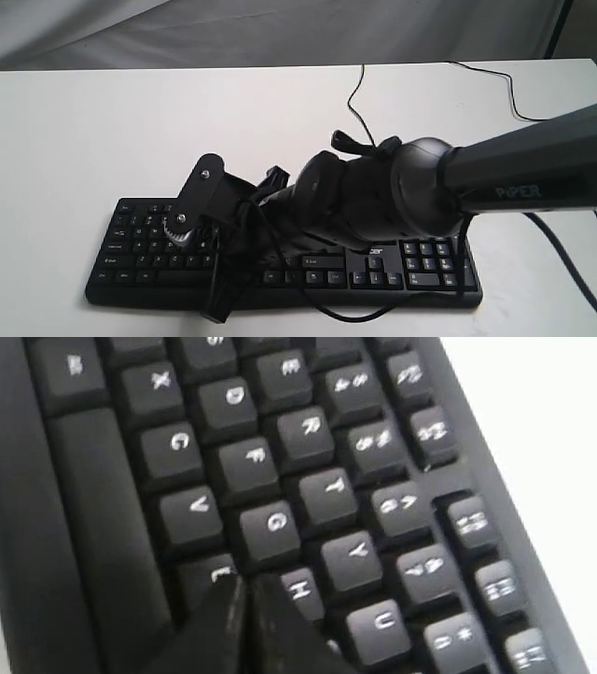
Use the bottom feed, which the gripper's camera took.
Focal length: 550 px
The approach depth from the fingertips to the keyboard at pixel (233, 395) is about 54 millimeters.
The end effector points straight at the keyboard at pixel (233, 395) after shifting 3 millimeters to the left and 44 millimeters up.
